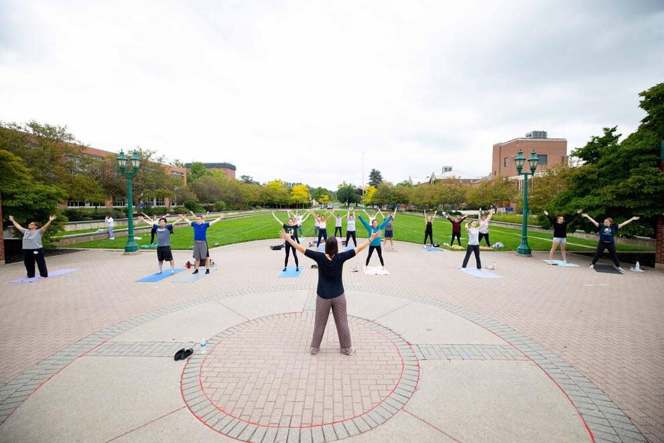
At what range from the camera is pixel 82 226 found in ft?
82.4

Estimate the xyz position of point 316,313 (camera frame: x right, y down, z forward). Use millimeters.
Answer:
(-246, 1478, 4641)

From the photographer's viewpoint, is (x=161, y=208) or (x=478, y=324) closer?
(x=478, y=324)

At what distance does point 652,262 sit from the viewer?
40.5 feet

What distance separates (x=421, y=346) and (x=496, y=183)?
36354mm

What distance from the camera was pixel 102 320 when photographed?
626 centimetres

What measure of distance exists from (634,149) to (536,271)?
6.21m

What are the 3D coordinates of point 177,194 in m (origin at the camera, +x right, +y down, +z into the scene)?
(-23.85, -4.13, 44.75)

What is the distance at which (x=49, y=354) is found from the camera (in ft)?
15.9

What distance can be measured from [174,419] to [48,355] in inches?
127

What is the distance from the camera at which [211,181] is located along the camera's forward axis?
5622 centimetres

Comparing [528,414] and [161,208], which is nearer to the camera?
[528,414]

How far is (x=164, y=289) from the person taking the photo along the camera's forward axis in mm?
8555

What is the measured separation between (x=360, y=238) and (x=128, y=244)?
43.0 ft

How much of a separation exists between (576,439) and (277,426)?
10.4 feet

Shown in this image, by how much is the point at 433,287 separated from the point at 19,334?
31.4ft

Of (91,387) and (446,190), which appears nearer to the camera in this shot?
(91,387)

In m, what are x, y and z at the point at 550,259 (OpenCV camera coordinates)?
(9.14, 1.57, 12.16)

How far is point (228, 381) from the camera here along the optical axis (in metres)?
4.07

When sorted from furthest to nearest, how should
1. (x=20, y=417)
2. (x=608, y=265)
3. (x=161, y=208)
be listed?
(x=161, y=208) → (x=608, y=265) → (x=20, y=417)

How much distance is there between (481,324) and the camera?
6.01m

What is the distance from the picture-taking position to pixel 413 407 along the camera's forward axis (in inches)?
139

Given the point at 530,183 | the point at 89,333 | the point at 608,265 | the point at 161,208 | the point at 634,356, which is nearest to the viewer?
the point at 634,356
